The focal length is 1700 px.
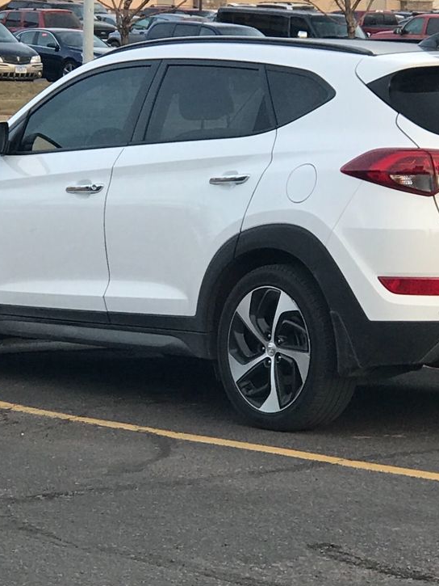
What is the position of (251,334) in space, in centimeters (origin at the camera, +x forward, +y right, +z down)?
(764, 14, 18)

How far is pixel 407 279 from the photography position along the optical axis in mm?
7128

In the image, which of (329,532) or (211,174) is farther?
(211,174)

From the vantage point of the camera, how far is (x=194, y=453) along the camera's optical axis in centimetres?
721

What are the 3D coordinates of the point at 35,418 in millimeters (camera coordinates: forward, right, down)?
(7974, -861, 586)

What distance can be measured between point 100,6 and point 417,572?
6428cm

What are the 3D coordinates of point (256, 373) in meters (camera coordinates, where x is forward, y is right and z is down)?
(7.65, 0.16, 0.36)

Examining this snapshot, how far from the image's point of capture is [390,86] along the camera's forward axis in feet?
24.3

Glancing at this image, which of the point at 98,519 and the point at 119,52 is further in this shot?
the point at 119,52

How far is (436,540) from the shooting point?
19.1 ft

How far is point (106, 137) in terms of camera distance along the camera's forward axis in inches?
335

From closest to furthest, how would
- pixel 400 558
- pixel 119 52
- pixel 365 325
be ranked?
1. pixel 400 558
2. pixel 365 325
3. pixel 119 52

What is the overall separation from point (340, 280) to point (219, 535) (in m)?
1.70

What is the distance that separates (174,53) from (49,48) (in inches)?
1540

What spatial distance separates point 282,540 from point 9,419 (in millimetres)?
2460

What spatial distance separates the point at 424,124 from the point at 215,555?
248 centimetres

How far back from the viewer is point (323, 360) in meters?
7.34

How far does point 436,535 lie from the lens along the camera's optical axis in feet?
19.3

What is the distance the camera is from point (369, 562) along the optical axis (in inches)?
218

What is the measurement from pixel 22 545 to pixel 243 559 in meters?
0.75

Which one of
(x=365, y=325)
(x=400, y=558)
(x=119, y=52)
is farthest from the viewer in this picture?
(x=119, y=52)

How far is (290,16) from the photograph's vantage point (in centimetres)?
4319

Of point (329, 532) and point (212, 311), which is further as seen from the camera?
point (212, 311)
